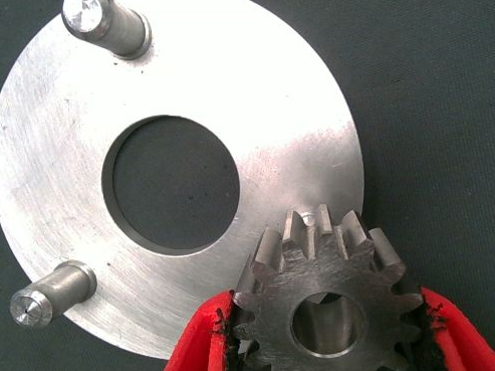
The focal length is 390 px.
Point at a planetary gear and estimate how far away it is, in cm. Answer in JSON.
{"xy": [311, 366], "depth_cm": 8.5}
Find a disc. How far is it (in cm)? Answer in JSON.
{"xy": [66, 155], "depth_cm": 13.8}
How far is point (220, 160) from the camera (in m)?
0.141
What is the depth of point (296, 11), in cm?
13.1
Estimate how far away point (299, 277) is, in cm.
8.0
